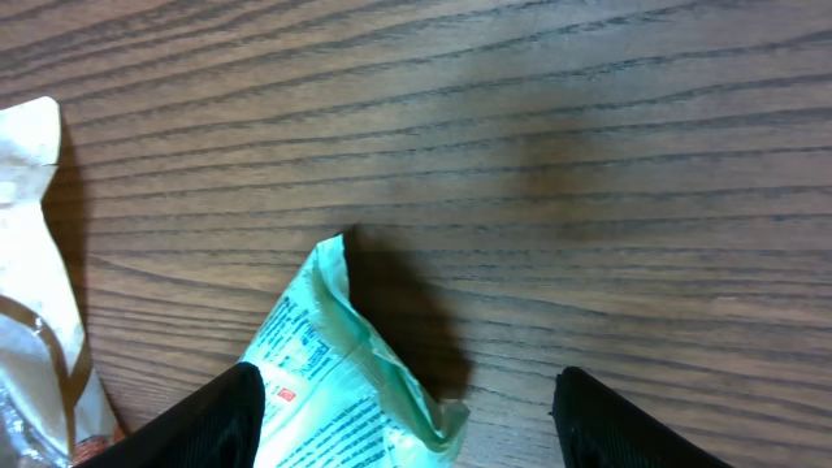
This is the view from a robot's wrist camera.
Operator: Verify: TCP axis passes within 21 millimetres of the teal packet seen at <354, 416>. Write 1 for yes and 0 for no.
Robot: 0
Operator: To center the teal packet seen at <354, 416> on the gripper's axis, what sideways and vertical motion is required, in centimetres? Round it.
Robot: Left by 2 centimetres and down by 3 centimetres
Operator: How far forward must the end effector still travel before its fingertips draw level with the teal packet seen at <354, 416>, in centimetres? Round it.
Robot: Around 2 centimetres
